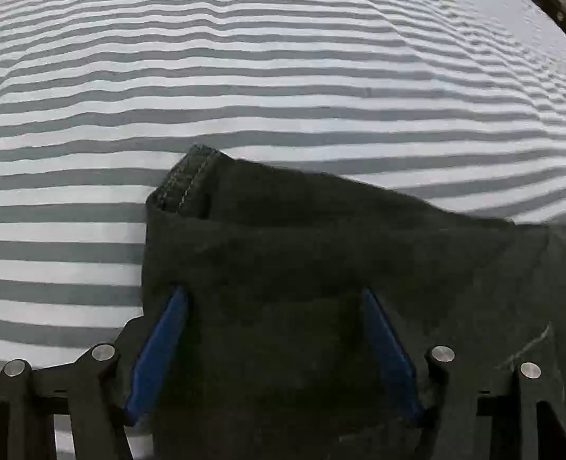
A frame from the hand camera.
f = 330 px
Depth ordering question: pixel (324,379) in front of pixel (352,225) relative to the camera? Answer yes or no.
Yes
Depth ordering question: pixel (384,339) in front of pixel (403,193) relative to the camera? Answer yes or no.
Yes
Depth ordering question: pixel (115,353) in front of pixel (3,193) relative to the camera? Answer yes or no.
Yes
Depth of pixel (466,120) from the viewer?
Approximately 18 centimetres
